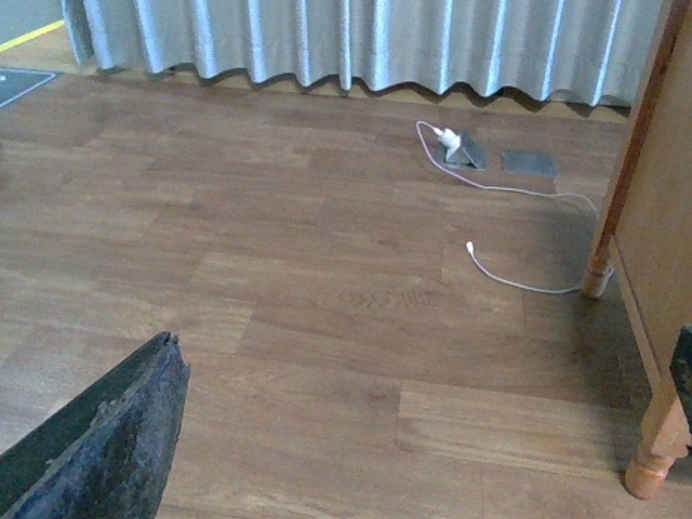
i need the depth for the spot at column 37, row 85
171.1 cm
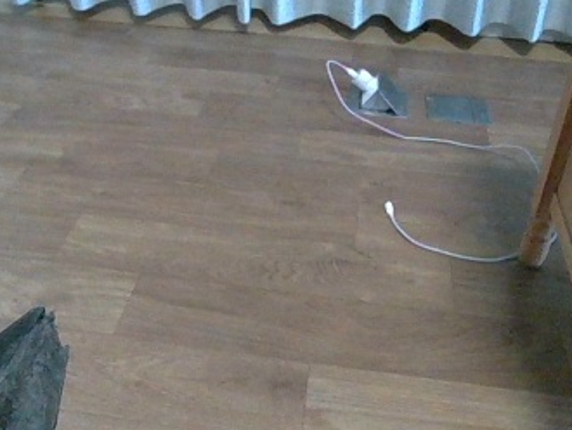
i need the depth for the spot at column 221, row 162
120.2 cm
